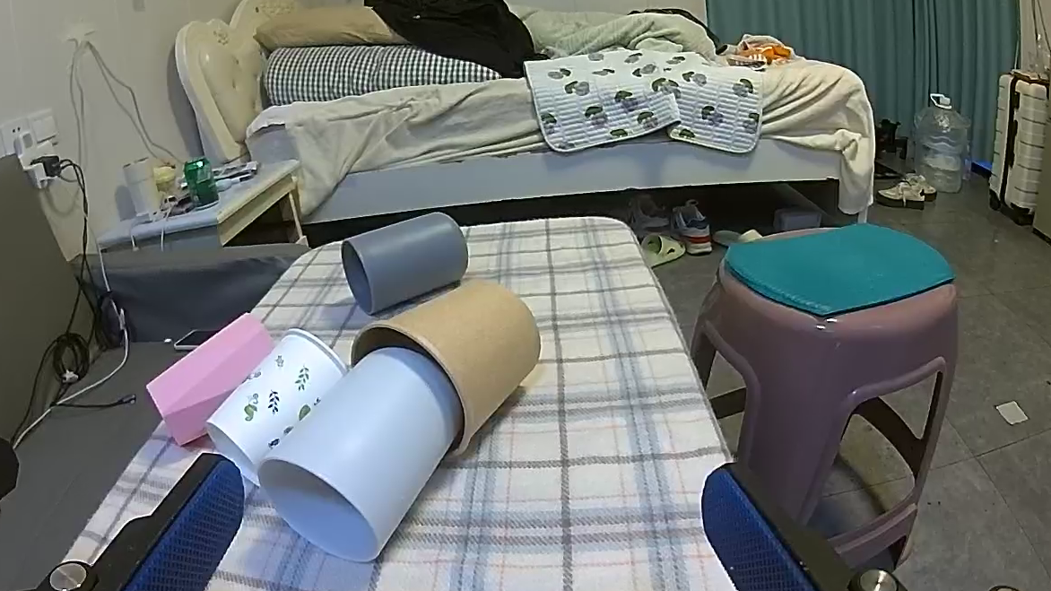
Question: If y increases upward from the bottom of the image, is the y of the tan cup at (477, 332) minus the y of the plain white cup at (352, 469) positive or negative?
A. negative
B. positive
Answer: B

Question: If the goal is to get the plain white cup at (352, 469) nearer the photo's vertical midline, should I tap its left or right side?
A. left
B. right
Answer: A

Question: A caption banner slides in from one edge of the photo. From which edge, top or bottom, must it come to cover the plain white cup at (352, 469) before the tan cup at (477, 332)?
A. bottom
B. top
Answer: A

